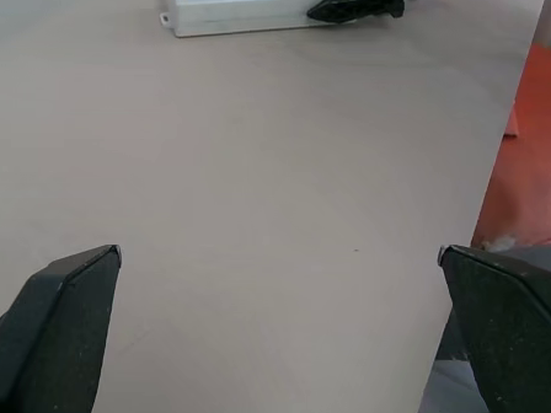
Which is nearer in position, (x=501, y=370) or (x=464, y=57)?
(x=501, y=370)

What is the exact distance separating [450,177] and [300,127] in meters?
0.111

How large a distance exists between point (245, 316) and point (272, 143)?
0.137 m

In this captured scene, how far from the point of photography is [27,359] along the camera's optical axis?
5.8 cm

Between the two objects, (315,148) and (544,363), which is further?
(315,148)

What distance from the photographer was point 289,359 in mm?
250

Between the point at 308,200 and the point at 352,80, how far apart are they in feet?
0.457

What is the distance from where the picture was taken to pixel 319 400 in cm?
24.0

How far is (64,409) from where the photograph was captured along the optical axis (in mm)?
68

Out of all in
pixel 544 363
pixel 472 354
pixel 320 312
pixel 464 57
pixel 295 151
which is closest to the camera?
pixel 544 363

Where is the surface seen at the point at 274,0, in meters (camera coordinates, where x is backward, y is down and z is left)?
(-0.421, -0.176, 0.001)

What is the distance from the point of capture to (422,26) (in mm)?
474

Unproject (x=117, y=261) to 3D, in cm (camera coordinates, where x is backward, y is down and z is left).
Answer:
(-9.9, 1.1, 3.3)

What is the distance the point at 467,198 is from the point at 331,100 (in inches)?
4.95

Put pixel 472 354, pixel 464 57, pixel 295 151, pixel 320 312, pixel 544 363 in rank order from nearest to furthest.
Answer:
pixel 544 363 < pixel 472 354 < pixel 320 312 < pixel 295 151 < pixel 464 57

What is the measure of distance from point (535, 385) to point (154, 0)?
451 millimetres

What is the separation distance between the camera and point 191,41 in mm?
412

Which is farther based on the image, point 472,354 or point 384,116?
point 384,116

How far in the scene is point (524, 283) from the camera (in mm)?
79

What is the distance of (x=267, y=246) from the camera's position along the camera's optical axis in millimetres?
293

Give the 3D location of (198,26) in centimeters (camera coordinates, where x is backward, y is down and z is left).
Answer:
(-41.2, -15.3, 6.5)

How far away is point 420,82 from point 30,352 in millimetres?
408

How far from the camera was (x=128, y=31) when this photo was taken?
409 millimetres
